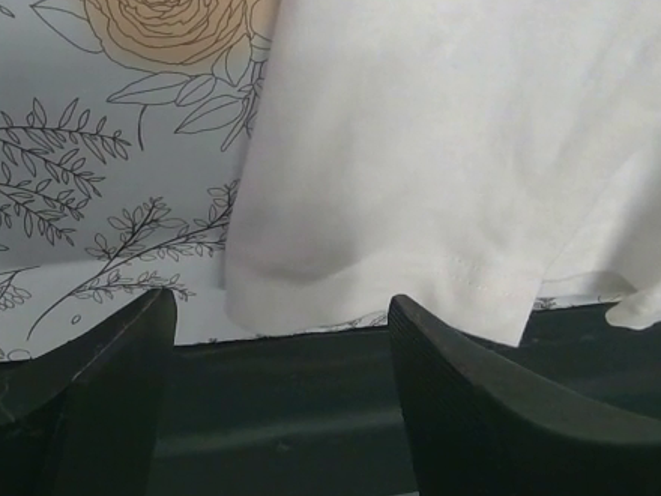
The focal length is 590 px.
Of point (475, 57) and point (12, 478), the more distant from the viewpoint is point (475, 57).
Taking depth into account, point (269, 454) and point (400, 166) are 14.1 centimeters apart.
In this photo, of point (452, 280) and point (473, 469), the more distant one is point (452, 280).
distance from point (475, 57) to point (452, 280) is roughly 7.0 centimeters
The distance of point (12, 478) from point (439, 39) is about 12.5 centimeters.
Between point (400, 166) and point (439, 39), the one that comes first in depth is point (439, 39).
